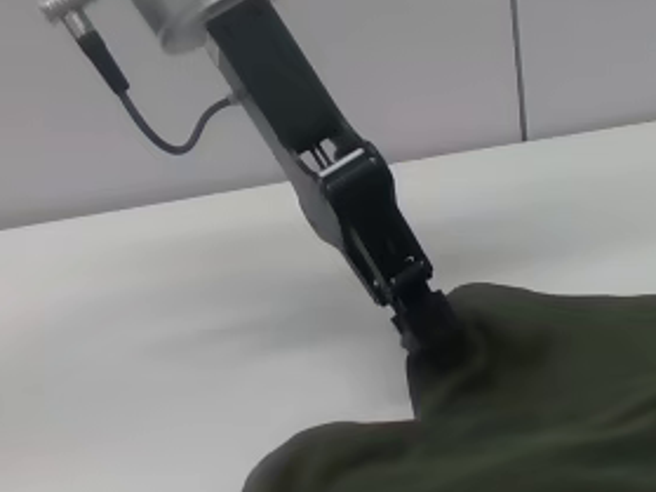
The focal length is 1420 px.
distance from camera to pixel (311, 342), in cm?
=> 62.5 cm
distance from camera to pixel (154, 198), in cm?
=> 84.2 cm
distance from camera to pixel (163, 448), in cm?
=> 55.1 cm
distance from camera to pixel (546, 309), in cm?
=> 60.5 cm
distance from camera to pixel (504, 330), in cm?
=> 58.2 cm
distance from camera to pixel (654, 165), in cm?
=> 78.8 cm
